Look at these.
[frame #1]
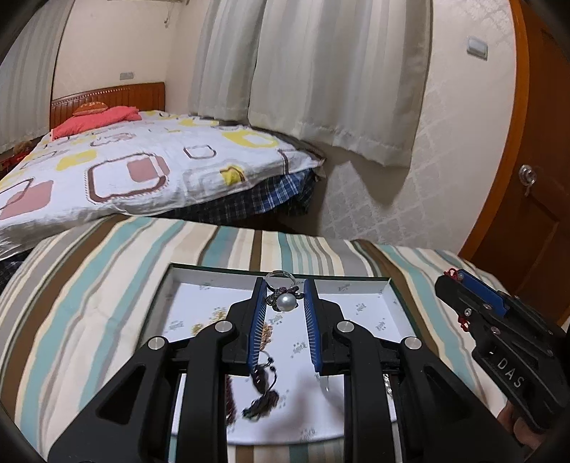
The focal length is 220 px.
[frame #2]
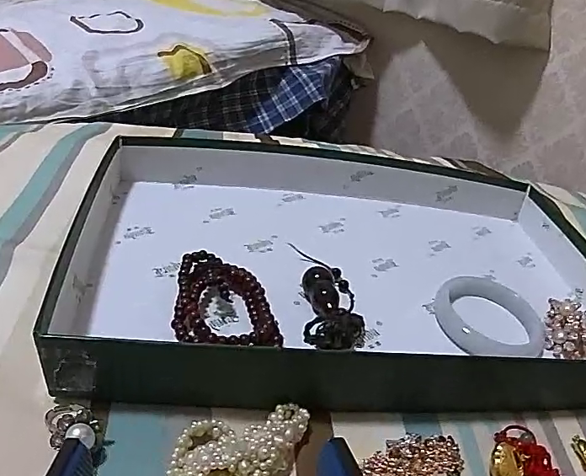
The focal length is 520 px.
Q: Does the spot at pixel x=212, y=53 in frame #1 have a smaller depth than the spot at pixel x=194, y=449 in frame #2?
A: no
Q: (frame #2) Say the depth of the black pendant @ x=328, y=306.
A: about 256 mm
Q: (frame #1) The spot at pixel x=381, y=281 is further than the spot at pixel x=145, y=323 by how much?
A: about 128 mm
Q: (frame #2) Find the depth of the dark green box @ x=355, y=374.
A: about 195 mm
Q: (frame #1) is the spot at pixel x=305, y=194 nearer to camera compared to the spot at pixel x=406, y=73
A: no
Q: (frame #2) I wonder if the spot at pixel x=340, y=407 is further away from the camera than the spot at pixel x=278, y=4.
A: no
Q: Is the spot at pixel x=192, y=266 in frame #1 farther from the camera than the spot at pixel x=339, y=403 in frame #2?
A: yes
